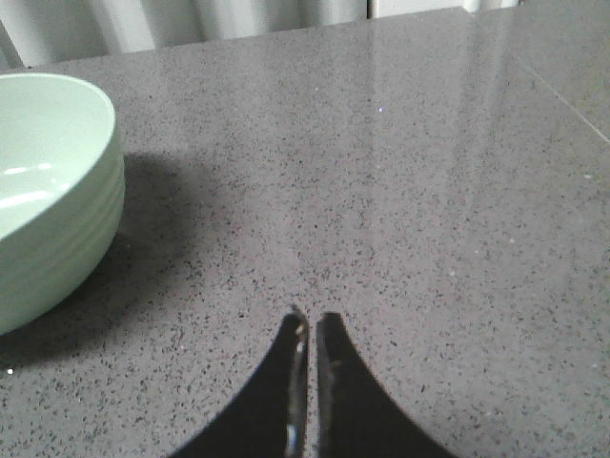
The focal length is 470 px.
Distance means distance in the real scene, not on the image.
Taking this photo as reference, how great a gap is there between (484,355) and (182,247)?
20.3 centimetres

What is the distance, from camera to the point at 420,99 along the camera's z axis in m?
0.444

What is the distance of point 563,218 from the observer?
316mm

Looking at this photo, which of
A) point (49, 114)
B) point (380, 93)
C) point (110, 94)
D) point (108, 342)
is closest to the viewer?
point (108, 342)

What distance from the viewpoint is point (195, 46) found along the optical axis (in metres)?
0.585

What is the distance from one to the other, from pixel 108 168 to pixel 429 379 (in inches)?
7.88

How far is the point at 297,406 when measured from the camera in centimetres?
7.8

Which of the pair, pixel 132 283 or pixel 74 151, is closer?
pixel 132 283

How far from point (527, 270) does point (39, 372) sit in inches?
11.34

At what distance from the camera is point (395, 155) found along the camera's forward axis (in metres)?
0.384

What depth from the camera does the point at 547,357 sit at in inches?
9.60

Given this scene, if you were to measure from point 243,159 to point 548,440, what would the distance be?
289 millimetres

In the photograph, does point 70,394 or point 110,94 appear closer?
point 70,394

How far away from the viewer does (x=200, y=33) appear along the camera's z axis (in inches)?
24.28

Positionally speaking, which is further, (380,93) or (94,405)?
(380,93)

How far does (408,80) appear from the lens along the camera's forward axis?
0.475m

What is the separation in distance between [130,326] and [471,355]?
195mm

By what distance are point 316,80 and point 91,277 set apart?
0.299 meters

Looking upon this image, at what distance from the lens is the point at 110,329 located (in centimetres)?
27.8

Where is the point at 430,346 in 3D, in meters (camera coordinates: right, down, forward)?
(0.066, 0.069, 0.254)

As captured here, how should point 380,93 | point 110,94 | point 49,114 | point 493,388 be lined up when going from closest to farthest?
point 493,388 → point 49,114 → point 380,93 → point 110,94

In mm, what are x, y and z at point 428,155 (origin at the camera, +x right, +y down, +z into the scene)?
(97, -52, 380)

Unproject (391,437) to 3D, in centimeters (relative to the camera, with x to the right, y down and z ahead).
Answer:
(1.2, 3.1, 6.7)
